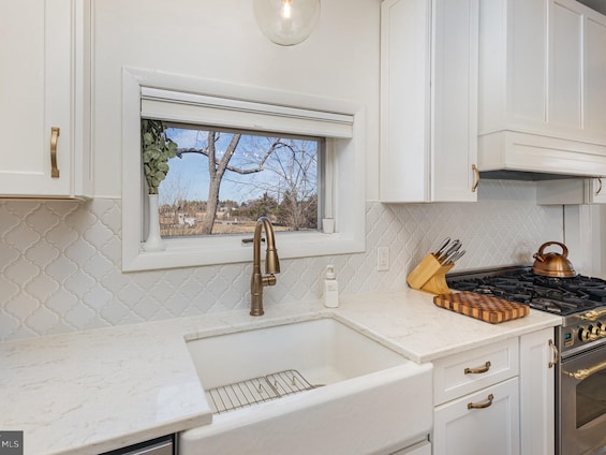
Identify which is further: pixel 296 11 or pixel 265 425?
pixel 296 11

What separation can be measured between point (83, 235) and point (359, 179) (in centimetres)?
123

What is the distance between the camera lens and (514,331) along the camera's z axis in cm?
120

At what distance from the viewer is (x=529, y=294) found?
168cm

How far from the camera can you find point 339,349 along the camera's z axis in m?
1.39

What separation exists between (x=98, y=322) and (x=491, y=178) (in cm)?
231

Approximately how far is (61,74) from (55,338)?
854mm

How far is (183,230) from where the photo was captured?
1464 mm

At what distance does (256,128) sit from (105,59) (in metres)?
0.61

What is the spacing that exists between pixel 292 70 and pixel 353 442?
146 cm

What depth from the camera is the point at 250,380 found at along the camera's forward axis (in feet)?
4.27

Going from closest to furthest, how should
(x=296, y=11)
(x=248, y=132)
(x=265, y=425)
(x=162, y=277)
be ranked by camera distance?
(x=265, y=425)
(x=296, y=11)
(x=162, y=277)
(x=248, y=132)

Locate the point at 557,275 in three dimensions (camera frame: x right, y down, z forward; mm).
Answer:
(1553, 292, 2039)

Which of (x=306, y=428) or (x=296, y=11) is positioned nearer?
(x=306, y=428)

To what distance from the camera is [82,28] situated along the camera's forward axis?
2.95ft

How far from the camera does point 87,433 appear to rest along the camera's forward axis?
63 cm

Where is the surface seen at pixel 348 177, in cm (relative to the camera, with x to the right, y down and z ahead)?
(23, -26, 168)

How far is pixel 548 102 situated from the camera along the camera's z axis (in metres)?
1.76

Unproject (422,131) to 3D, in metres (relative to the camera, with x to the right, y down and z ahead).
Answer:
(0.53, -0.43, 1.47)

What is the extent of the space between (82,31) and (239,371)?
1.24 meters

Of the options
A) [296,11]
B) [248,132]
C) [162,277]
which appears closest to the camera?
[296,11]

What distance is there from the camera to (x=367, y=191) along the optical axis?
170 centimetres
